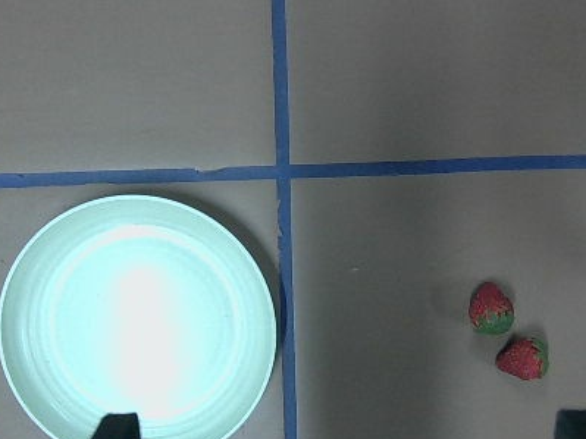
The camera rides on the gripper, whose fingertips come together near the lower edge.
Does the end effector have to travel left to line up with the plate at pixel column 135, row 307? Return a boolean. true
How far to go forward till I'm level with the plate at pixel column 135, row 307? 331 millimeters along the approach axis.
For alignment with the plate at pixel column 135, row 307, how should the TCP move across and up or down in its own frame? The gripper should go 136 millimeters to the left and 60 millimeters down.
